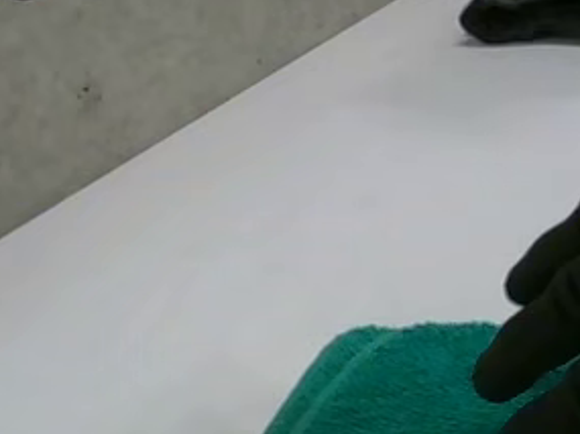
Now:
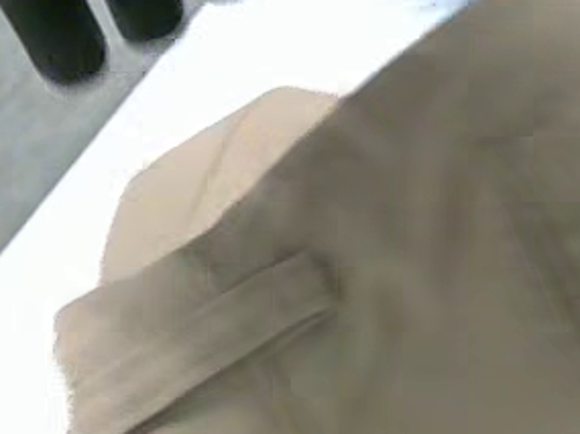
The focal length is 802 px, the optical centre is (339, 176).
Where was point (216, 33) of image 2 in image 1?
[216, 141]
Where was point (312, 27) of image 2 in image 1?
[304, 175]
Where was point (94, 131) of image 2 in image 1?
[60, 195]
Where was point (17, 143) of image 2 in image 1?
out of view
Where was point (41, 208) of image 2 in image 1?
out of view
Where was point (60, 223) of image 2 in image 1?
out of view
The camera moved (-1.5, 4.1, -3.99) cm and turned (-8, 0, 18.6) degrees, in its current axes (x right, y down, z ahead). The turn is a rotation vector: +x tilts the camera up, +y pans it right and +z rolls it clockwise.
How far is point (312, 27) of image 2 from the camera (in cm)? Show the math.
Same point in image 1: (304, 175)
Lens distortion: small
Corrected for the turn = (304, 175) rotated by (8, 0, -18.6) degrees = (287, 76)
Parallax in y = 76 - 27 = 49 px
Pixels from centre = 76 - 176 = -100 px
Depth = (focal length × move down - pixels from centre × move ahead) / parallax = (802 × 4.1 - (-100) × (-3.99)) / 49 = (3288.2 - 399) / 49 = 2889.2 / 49 = 59.0 cm
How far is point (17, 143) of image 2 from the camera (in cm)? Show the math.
Same point in image 1: out of view, so can't triangulate
Estimated depth ≈ 71.1 cm
